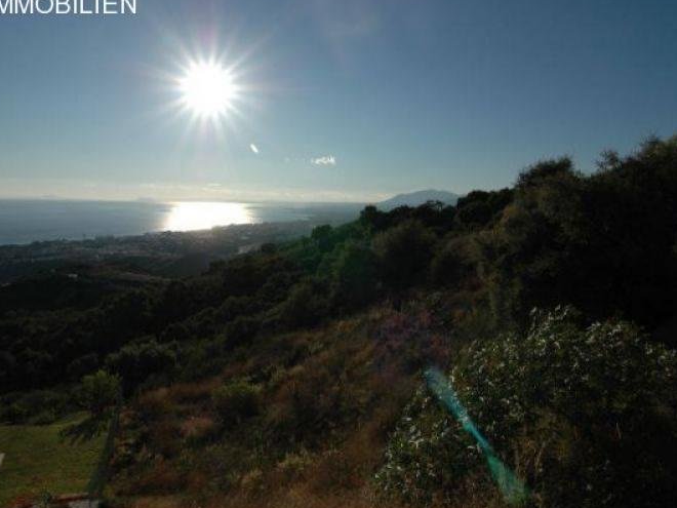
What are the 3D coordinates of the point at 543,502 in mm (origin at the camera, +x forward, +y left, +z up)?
(3381, -1565, -1902)

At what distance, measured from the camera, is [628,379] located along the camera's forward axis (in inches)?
144

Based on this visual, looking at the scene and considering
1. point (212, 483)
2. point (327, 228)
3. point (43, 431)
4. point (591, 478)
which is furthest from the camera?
point (327, 228)

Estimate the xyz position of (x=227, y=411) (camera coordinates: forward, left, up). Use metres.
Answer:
(13.56, 3.37, -4.77)

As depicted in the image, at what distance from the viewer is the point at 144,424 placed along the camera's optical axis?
600 inches

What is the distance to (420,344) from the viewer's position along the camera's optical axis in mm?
11598

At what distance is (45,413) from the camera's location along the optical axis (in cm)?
2079

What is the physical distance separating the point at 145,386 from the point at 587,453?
22263 mm

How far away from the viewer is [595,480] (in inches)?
129

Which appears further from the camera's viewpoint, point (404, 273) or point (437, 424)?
point (404, 273)

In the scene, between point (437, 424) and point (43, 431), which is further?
point (43, 431)

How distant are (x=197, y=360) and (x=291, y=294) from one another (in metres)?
7.13

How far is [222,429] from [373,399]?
16.9ft

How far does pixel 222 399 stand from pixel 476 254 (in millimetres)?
8935

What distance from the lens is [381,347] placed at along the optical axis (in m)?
13.6

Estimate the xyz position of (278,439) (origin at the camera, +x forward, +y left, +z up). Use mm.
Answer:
(10448, 1403, -4353)

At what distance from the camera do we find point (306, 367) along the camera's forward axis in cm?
1479

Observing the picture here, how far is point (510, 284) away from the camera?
9852mm

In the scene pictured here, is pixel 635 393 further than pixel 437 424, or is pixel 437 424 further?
pixel 437 424

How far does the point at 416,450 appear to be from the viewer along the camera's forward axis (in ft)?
15.1

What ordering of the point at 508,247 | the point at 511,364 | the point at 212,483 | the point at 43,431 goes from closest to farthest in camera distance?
1. the point at 511,364
2. the point at 212,483
3. the point at 508,247
4. the point at 43,431

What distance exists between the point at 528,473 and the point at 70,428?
58.3 ft

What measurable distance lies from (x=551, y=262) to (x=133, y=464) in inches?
459
